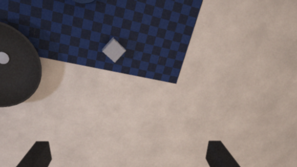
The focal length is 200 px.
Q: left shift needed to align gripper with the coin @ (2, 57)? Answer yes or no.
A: yes
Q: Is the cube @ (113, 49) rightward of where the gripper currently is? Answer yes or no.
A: no
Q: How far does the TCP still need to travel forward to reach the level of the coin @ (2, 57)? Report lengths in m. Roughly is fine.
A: The coin @ (2, 57): 0.24 m.
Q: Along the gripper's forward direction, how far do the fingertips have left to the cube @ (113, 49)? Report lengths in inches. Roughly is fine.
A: It's 10 in.
